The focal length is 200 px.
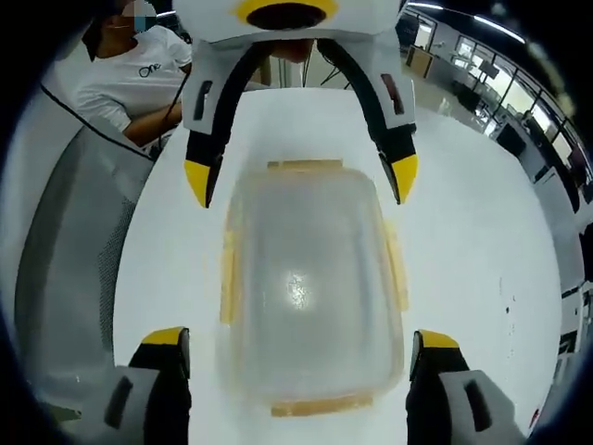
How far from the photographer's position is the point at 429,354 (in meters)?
0.064

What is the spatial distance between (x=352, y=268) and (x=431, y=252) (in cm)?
11.3

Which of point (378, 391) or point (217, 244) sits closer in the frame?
point (378, 391)

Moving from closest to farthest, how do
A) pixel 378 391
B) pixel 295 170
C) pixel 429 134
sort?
pixel 378 391
pixel 295 170
pixel 429 134

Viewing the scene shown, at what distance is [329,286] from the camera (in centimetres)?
17.6

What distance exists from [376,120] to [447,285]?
206 mm

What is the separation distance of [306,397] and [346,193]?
221 millimetres

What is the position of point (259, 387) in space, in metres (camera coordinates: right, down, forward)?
(-0.034, 0.136, 0.136)

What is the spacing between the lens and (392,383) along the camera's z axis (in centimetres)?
13.7

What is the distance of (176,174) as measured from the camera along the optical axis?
25.0 centimetres

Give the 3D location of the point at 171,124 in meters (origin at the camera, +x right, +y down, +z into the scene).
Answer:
(-0.369, -0.329, 0.417)

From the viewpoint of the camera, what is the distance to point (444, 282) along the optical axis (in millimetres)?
184

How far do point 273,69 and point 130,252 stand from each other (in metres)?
1.882

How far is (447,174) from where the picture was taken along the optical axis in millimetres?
255

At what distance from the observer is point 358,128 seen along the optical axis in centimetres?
28.9

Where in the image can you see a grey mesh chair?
[79, 241]

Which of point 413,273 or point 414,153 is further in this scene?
point 413,273

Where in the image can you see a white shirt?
(139, 70)

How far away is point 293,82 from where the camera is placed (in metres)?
1.454
